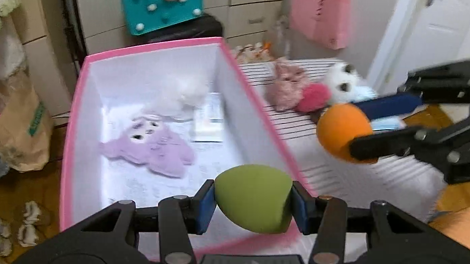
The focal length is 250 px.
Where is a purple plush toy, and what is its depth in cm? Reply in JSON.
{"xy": [149, 142], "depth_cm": 29.5}
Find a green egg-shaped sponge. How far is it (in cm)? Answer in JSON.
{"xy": [250, 193], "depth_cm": 13.3}
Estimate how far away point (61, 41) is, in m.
0.902
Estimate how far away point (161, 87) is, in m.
0.376
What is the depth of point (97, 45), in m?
0.871
